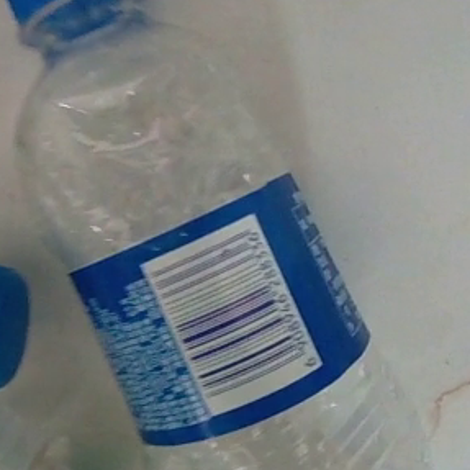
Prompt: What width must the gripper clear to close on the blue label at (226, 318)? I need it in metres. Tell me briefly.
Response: About 0.051 meters across.

